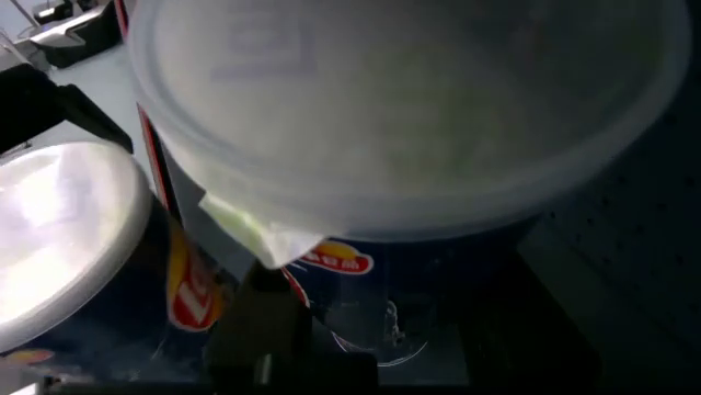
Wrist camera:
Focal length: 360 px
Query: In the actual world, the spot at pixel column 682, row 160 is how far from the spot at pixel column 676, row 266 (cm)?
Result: 7.4
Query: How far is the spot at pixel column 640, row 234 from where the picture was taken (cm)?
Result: 23.7
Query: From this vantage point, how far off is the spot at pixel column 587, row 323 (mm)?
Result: 256
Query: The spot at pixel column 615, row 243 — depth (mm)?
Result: 256
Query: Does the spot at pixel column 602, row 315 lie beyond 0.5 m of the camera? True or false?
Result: false
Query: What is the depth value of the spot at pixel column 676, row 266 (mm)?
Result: 225
